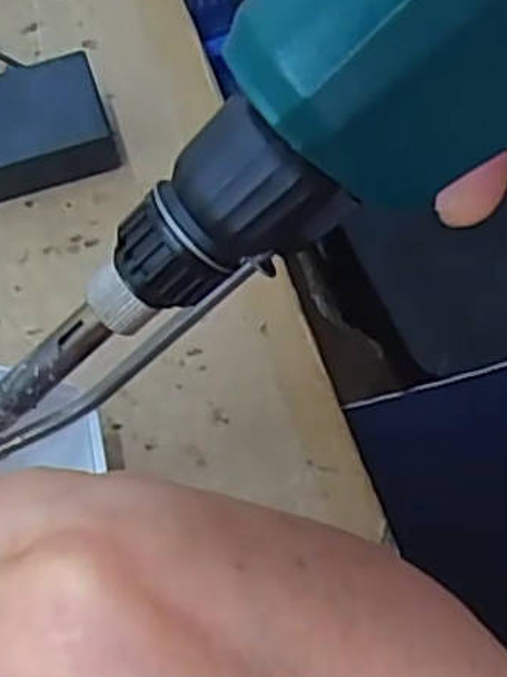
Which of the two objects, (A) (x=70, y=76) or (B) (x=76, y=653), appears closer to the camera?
(B) (x=76, y=653)

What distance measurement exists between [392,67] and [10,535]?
79 mm

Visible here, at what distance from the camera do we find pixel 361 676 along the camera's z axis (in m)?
0.108

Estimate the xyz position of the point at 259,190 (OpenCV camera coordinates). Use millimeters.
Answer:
(1, -23, 136)

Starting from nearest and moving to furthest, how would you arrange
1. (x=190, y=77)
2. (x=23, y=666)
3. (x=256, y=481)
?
1. (x=23, y=666)
2. (x=256, y=481)
3. (x=190, y=77)

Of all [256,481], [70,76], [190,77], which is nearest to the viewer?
[256,481]

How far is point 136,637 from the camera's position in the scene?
0.317 feet

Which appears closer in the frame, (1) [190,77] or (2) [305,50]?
(2) [305,50]

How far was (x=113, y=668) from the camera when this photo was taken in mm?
95

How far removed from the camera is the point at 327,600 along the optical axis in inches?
4.38

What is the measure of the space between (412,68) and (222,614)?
76mm

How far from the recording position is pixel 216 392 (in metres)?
0.212

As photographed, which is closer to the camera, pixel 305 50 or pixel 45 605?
pixel 45 605

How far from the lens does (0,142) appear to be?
0.227m

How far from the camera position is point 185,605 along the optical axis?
101 millimetres

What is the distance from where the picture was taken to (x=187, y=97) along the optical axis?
0.257 metres

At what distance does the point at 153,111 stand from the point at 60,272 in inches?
2.29

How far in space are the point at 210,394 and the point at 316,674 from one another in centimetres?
11.2

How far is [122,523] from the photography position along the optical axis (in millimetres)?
104

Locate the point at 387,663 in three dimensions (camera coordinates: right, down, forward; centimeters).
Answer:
(1.7, 4.1, 11.1)

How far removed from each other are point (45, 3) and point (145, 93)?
0.162 ft

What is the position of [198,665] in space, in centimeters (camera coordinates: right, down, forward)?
(-0.6, 3.7, 9.8)
